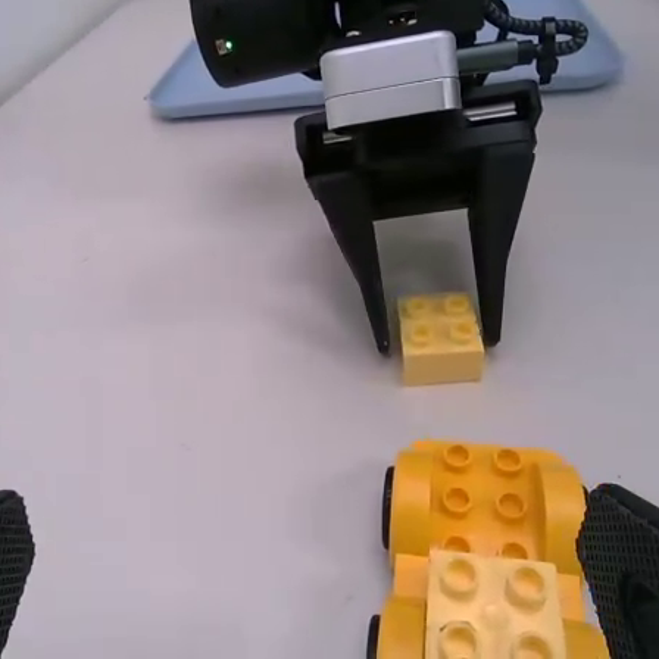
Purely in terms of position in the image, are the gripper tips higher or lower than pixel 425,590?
In the image, the gripper tips appear higher than pixel 425,590.
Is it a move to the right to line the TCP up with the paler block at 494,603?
Yes.
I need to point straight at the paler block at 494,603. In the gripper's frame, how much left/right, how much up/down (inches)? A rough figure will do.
You'd move 2 in right and 2 in down.
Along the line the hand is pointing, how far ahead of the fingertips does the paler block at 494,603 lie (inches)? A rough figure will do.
It's 1 in.
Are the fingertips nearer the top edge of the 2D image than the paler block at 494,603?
Yes.
